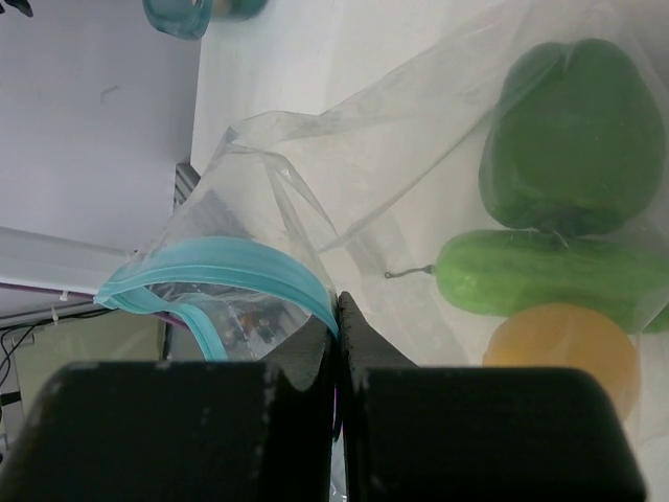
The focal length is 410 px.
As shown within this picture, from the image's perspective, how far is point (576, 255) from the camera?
23.1cm

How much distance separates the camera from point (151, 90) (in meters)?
0.669

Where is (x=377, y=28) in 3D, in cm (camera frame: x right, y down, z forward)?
(4.3, -18.4, 34.4)

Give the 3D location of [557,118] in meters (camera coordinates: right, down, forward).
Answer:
(0.137, -0.075, 0.237)

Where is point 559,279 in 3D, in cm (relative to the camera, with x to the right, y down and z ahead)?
(13.5, 2.0, 23.1)

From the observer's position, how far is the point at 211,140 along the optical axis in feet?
2.094

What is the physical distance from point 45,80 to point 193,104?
0.214m

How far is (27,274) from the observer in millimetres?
422

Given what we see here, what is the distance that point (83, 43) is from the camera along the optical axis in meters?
0.586

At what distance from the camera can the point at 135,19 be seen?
604 millimetres

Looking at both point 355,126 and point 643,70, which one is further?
point 355,126

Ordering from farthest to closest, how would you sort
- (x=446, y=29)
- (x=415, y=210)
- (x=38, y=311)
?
(x=38, y=311) > (x=415, y=210) > (x=446, y=29)

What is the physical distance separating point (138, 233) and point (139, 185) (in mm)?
103

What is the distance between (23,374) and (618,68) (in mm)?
955

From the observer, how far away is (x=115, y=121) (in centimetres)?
66.5

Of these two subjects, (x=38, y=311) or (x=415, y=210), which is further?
(x=38, y=311)

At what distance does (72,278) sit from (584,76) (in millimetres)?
499

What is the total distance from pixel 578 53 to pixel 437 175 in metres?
0.121

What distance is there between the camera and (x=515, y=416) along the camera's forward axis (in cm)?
3.6

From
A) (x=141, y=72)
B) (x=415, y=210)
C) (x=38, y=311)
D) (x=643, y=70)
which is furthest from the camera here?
(x=38, y=311)

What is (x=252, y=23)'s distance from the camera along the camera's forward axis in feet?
1.649

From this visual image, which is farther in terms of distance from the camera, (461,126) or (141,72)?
(141,72)

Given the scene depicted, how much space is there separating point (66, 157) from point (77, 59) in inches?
6.03
